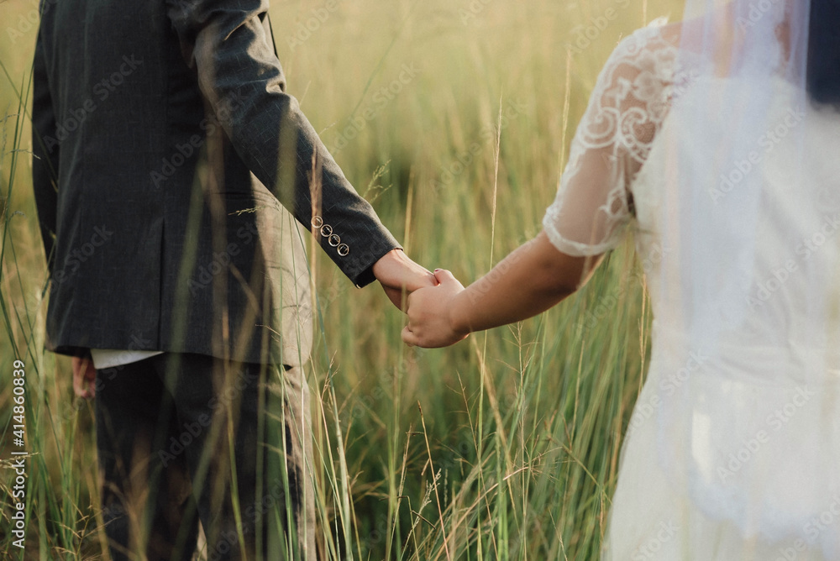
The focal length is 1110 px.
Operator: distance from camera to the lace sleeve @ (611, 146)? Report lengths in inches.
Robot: 59.3 inches.
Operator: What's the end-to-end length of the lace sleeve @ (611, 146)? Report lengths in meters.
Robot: Around 0.330 meters, longest side.
